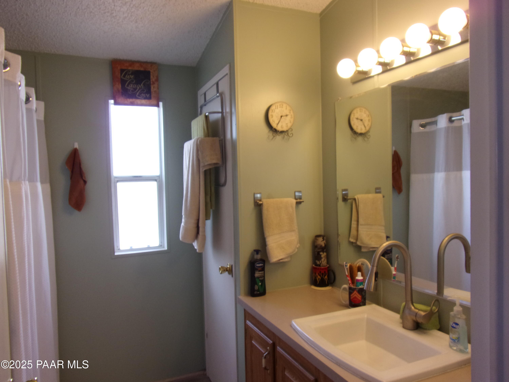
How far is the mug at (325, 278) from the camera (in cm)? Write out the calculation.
Edge pixels: (324, 266), (324, 290)
True span: about 13.4 cm
Span in pixels = 290 - 266 = 24 px
Focal length: about 350 px
Distance from the camera = focal length * true span / span in pixels = 350 * 13.4 / 24 = 195.4 cm
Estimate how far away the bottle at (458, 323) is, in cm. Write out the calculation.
Edge pixels: (456, 299), (460, 352)
True span: about 17.3 cm
Span in pixels = sqrt((460 - 456)^2 + (352 - 299)^2) = 53 px
Distance from the camera = focal length * true span / span in pixels = 350 * 17.3 / 53 = 114.2 cm
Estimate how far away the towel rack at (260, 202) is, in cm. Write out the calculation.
Edge pixels: (253, 199), (301, 197)
True span: about 25.0 cm
Span in pixels = sqrt((301 - 253)^2 + (199 - 197)^2) = 48 px
Distance from the camera = focal length * true span / span in pixels = 350 * 25.0 / 48 = 182.3 cm
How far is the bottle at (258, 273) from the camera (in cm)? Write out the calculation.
Edge pixels: (257, 249), (258, 296)
True span: about 23.8 cm
Span in pixels = sqrt((258 - 257)^2 + (296 - 249)^2) = 47 px
Distance from the camera = focal length * true span / span in pixels = 350 * 23.8 / 47 = 177.2 cm
